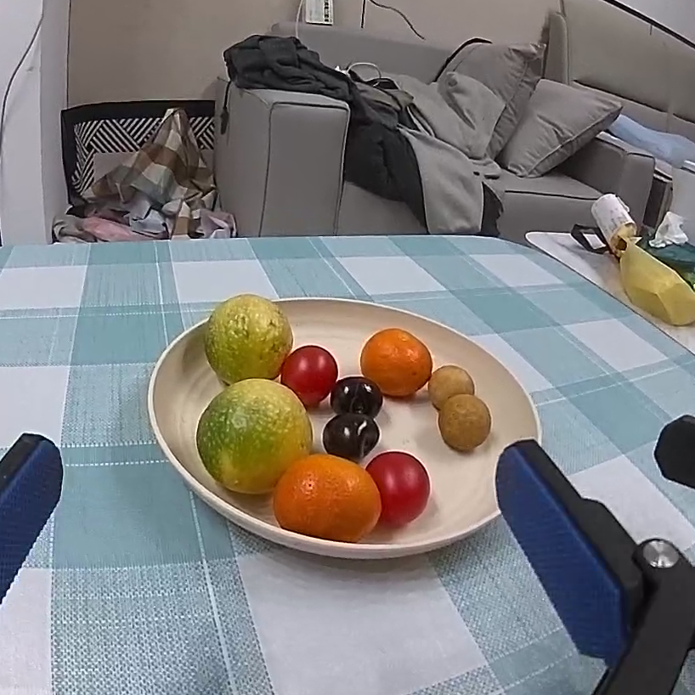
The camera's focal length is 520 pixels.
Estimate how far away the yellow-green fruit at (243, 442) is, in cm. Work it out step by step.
True size ≈ 5.4 cm
Edge pixels: (210, 474), (294, 394)
Size in pixels = sqrt((294 - 210)^2 + (474 - 394)^2) = 116 px
Depth = focal length * true size / size in pixels = 520 * 5.4 / 116 = 24.2 cm
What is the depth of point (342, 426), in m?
0.265
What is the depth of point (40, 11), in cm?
118.2
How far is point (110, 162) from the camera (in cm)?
192.2
